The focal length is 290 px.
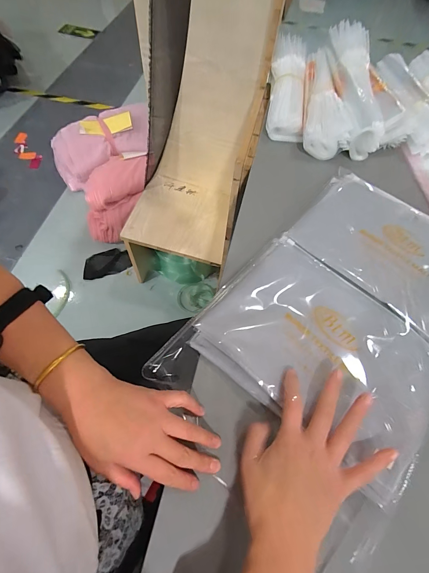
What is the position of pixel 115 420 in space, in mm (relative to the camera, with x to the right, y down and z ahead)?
(-104, 141, 303)

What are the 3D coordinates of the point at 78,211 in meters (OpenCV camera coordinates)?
(-0.623, -0.341, 1.317)

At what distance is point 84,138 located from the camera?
1260 mm

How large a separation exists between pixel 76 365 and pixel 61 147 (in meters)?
1.452

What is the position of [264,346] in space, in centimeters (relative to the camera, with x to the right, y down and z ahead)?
(6.6, 7.8, 37.5)

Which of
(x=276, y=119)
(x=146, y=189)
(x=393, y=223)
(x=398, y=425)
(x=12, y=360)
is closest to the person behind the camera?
(x=12, y=360)

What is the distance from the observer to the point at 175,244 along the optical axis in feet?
3.109

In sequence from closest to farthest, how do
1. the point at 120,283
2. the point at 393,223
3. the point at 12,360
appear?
the point at 12,360 < the point at 393,223 < the point at 120,283

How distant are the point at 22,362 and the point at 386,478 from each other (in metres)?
0.401

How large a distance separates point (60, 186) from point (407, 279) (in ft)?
4.921

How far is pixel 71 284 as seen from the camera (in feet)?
3.918

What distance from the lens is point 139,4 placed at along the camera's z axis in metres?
0.628

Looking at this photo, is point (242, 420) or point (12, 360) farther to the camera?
point (242, 420)

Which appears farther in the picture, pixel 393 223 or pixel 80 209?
pixel 80 209

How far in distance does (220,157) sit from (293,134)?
40.2cm

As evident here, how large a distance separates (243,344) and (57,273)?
1.083m

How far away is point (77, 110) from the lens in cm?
170.0

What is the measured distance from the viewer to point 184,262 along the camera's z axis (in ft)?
3.563

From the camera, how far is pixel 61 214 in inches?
52.00

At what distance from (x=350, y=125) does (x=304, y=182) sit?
0.459 ft

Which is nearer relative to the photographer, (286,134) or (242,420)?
(242,420)

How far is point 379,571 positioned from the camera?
357mm

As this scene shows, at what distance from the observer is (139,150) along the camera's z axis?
4.217ft
